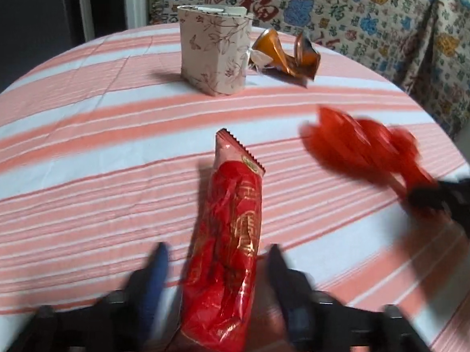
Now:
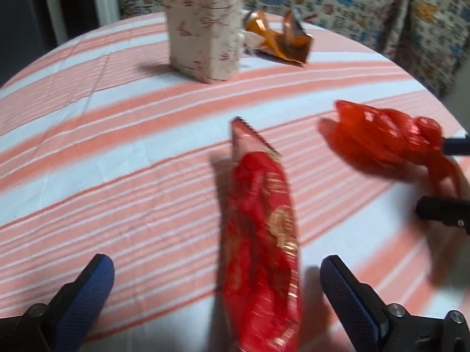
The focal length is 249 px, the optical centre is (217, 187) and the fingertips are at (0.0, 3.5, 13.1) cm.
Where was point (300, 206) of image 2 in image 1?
[276, 218]
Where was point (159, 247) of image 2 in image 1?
[137, 236]
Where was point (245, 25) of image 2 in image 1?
[255, 44]
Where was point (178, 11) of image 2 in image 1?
[191, 25]
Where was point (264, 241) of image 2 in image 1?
[226, 241]
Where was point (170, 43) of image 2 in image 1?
[182, 54]
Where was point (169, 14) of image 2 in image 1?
[183, 27]
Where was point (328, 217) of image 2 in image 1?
[304, 231]
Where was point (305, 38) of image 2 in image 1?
[311, 58]
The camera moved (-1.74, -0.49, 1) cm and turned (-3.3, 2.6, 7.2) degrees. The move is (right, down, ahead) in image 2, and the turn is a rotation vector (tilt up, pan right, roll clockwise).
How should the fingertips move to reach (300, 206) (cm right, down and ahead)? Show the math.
Same point in image 1: (276, 218)
Lens distortion: small
Without the rotation = (276, 218) rotated by (3.3, -2.6, -7.2) degrees = (266, 197)
Disparity in x = 266 - 300 = -34 px
Pixels from centre = 266 - 217 = 49 px
Depth = (focal length × move right - pixels from centre × move ahead) / disparity = (249 × (-1.74) - 49 × 1) / (-34) = (-433.26 - 49) / (-34) = -482.26 / (-34) = 14.2 cm
Right of the camera ≈ 5.0 cm
Down from the camera ≈ 1.1 cm
From the fingertips = (right, down, depth) - fingertips = (5.0, 1.1, 14.2) - (0.0, 3.5, 13.1) = (5.0, -2.4, 1.1) cm
Between the fingers? no
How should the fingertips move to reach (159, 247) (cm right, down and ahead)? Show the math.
Same point in image 1: (137, 236)
Lens distortion: small
Without the rotation = (137, 236) rotated by (3.3, -2.6, -7.2) degrees = (131, 232)
Disparity in x = 131 - 159 = -28 px
Pixels from centre = 131 - 217 = -86 px
Depth = (focal length × move right - pixels from centre × move ahead) / disparity = (249 × (-1.74) - (-86) × 1) / (-28) = (-433.26 - (-86)) / (-28) = -347.26 / (-28) = 12.4 cm
Right of the camera ≈ -3.0 cm
Down from the camera ≈ 3.1 cm
From the fingertips = (right, down, depth) - fingertips = (-3.0, 3.1, 12.4) - (0.0, 3.5, 13.1) = (-3.0, -0.4, -0.7) cm
Between the fingers? maybe
